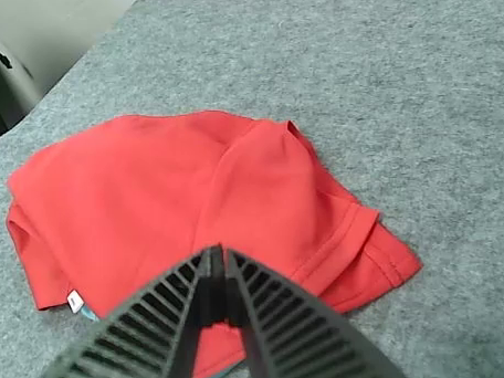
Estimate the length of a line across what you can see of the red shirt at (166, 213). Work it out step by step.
True size ~ 23.6 cm
Edge pixels: (9, 217), (372, 209)
Size in the image = sqrt((372 - 9)**2 + (217 - 209)**2) = 363 px
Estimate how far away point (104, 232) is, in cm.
27.7
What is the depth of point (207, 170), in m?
0.276
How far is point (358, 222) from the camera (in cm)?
27.3
